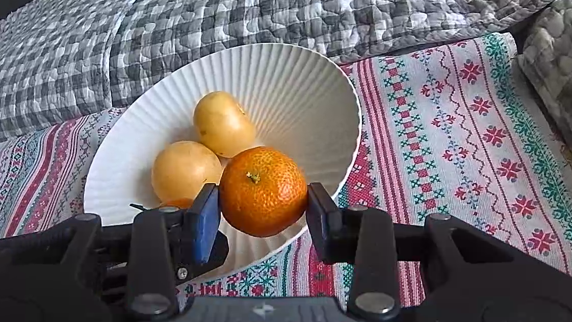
Since the white ribbed plate at [300, 101] won't move, the patterned cloth at [456, 136] must go to the left in the image to meet it.
toward the orange at [263, 189], the camera-relative depth direction for the white ribbed plate at [300, 101]: closer
Horizontally in the image, the patterned cloth at [456, 136] is, relative to the orange at [263, 189], to the right.
